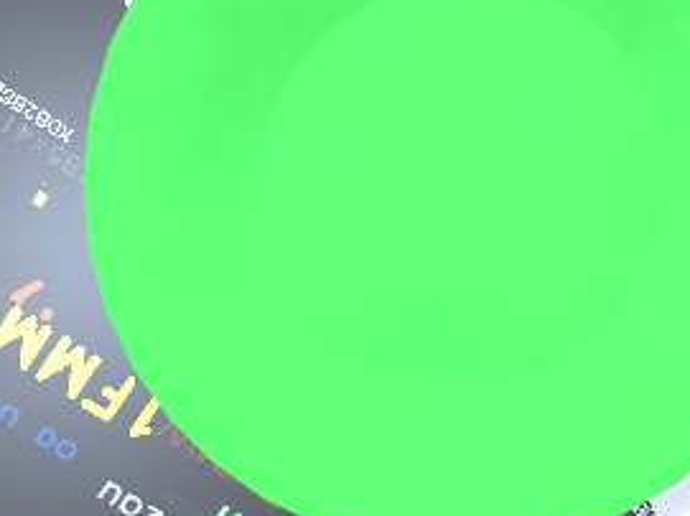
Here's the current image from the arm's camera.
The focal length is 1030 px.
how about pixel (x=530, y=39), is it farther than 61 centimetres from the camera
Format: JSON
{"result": false}
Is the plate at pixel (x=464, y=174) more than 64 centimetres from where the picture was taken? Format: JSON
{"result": false}
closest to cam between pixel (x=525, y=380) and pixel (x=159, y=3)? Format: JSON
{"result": "pixel (x=159, y=3)"}
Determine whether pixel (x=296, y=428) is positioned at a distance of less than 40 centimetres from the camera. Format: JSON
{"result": true}
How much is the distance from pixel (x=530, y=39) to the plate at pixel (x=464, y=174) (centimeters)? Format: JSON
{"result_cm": 4.5}
